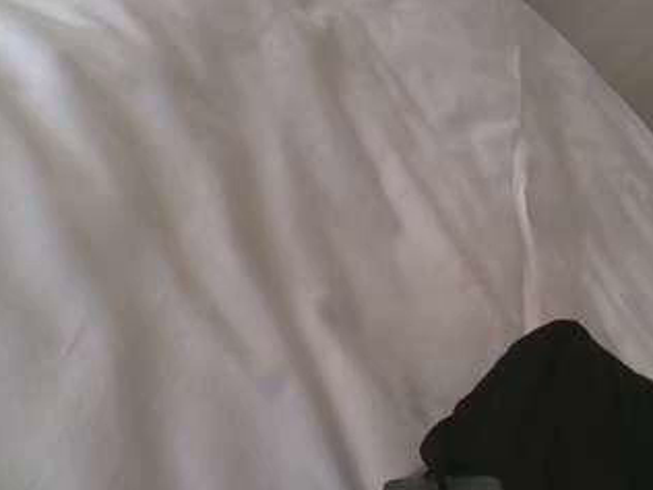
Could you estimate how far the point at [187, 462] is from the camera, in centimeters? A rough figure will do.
22
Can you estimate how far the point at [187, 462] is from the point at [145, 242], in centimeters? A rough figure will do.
9
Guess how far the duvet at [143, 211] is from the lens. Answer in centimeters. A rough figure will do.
29
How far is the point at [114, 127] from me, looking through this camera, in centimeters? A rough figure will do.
32
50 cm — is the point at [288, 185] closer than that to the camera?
yes
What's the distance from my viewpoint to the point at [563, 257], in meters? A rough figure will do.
0.59
